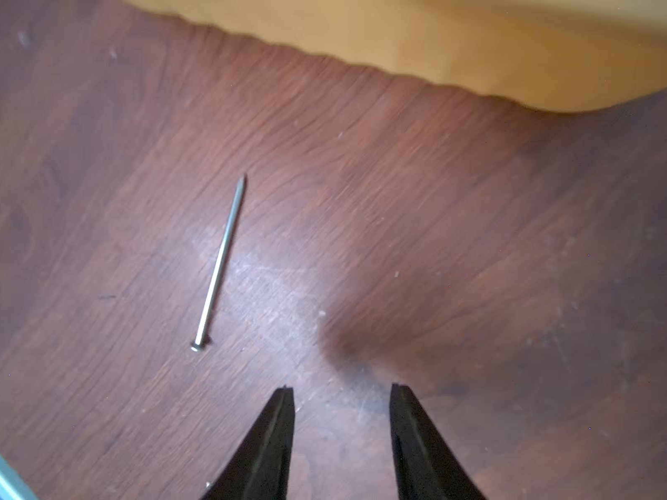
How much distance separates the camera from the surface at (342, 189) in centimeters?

11.4

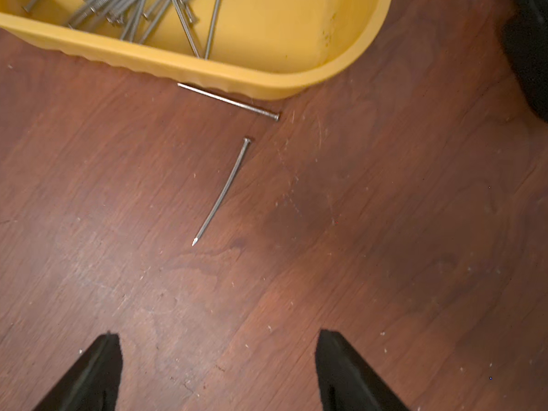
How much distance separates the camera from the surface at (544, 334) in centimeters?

23.7

